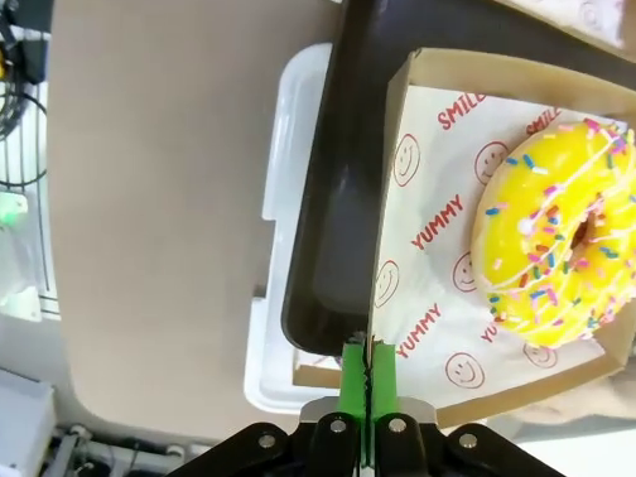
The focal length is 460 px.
- true distance the open cardboard box near (422, 184) to the yellow donut near (567, 247): 57 millimetres
- proximity winner pixel (126, 101) vs pixel (424, 59): Pixel (424, 59)
- farthest of the yellow donut near (567, 247) and pixel (82, 364): Pixel (82, 364)
- Distance (pixel (86, 442), pixel (126, 101)): 2059 millimetres
